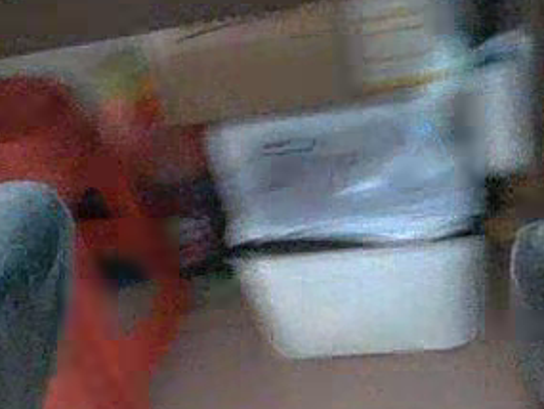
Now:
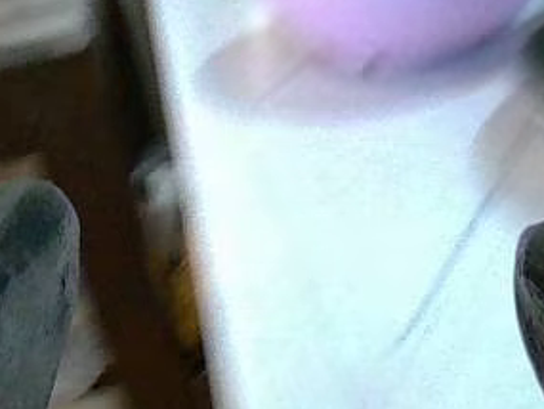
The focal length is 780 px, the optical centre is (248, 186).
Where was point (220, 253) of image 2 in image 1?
out of view
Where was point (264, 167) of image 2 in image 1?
out of view
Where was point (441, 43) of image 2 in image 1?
out of view
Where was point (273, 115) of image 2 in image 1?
out of view
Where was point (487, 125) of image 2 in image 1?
out of view
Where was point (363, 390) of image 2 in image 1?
out of view
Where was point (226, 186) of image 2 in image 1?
out of view
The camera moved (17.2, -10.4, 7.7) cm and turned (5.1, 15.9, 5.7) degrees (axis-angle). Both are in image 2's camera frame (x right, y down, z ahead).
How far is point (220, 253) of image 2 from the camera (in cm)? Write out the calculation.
Match in image 1: out of view, so can't triangulate
Depth by eye ≈ 23.2 cm
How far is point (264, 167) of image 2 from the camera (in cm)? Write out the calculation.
Match in image 1: out of view, so can't triangulate
Depth by eye ≈ 27.5 cm
